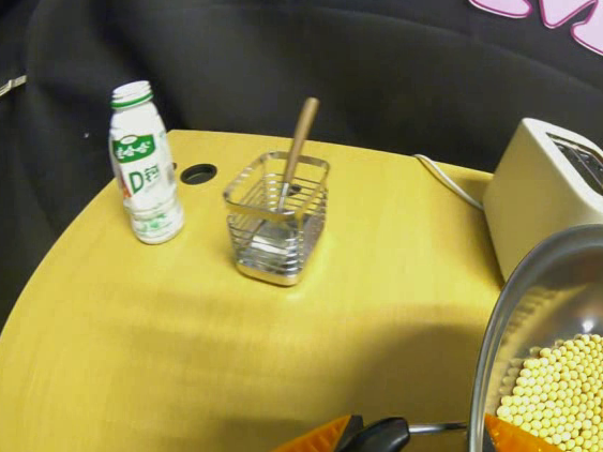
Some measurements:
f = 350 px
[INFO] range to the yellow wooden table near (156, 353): 0.28 m.
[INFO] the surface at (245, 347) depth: 0.29 m.
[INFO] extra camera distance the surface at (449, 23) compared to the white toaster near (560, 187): 0.22 m.
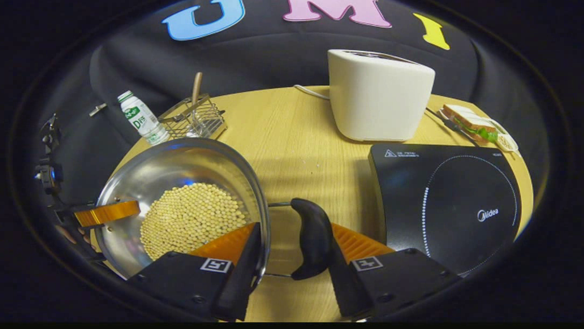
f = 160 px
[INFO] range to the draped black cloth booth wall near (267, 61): 0.48 m.
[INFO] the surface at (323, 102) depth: 0.36 m.
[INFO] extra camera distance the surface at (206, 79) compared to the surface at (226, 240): 0.42 m.
